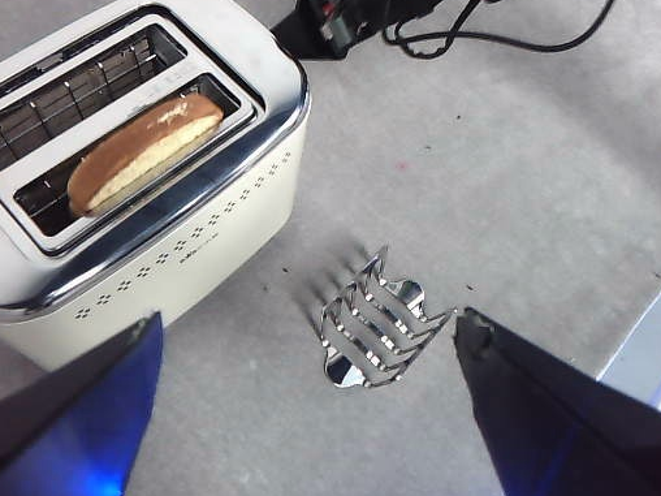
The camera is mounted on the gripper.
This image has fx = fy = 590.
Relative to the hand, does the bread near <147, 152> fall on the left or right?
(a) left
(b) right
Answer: (a)
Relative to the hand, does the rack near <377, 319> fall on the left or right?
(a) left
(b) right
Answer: (b)
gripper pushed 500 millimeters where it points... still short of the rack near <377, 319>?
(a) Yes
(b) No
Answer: (b)
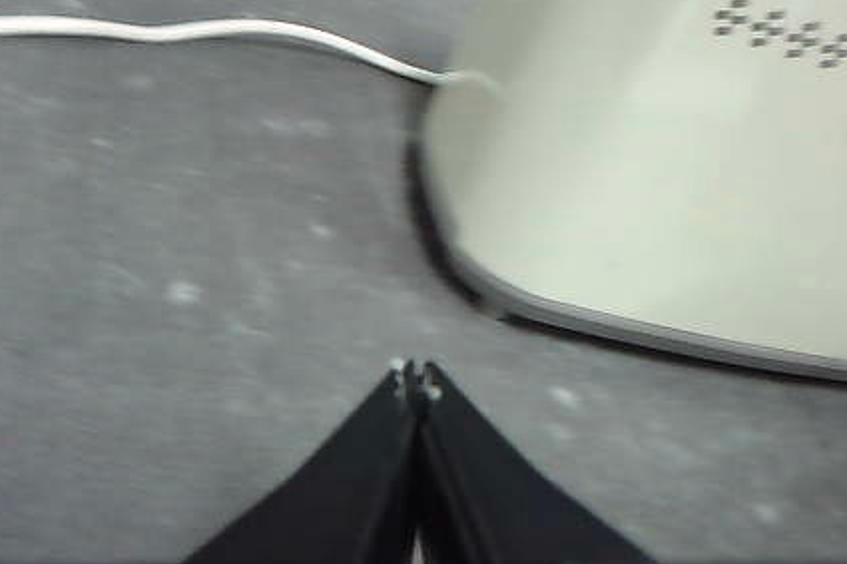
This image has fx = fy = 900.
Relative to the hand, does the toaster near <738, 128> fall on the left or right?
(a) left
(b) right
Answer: (b)
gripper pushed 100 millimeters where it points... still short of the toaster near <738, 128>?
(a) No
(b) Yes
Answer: (b)
